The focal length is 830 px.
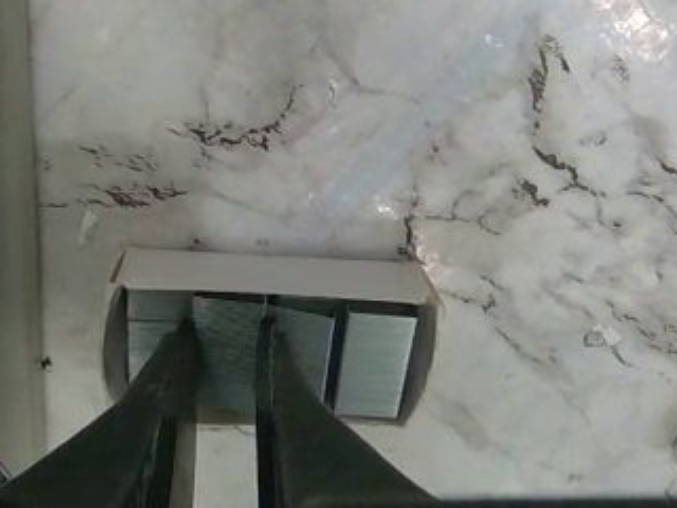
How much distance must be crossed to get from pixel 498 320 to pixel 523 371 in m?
0.015

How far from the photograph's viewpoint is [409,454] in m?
0.181

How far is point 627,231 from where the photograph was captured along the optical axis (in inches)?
6.21

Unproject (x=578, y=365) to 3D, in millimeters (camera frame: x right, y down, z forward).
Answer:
(48, 22, 174)

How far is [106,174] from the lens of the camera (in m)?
0.139

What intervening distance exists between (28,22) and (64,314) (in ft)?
0.182

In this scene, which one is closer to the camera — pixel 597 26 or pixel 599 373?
pixel 597 26

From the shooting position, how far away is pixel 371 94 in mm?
138

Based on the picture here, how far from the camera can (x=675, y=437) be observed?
0.187 m

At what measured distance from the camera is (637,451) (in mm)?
188

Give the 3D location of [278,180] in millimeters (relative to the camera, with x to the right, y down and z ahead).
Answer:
(-11, -13, 144)

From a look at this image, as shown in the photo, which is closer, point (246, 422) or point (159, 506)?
point (159, 506)

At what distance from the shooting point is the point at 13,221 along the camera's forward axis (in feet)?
0.460

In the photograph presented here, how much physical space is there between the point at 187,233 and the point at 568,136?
0.068 m

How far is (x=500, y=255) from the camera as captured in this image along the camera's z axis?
15.7 centimetres

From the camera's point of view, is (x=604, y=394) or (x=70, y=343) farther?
(x=604, y=394)

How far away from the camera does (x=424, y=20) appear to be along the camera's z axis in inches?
5.21

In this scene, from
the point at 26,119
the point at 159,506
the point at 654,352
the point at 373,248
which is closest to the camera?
the point at 159,506

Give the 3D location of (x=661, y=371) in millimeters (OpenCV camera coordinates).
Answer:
(66, 24, 177)

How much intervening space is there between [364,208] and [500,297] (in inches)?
1.32

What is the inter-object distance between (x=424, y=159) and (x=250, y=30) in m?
0.037

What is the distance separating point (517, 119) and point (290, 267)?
0.046m

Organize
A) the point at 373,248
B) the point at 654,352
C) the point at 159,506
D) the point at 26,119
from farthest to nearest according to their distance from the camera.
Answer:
the point at 654,352, the point at 373,248, the point at 26,119, the point at 159,506
